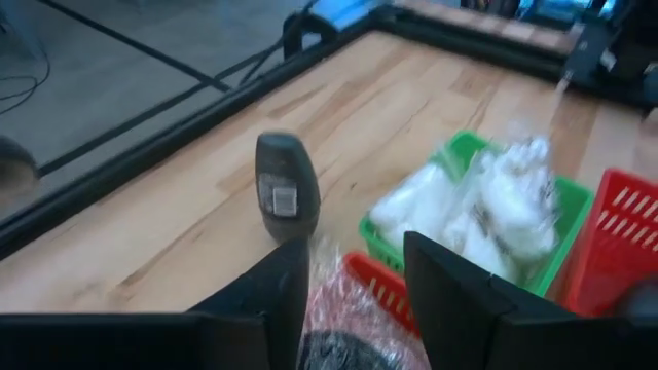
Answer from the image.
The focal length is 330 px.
the red basket @ [615, 246] distance (gripper tips) - 29.1 cm
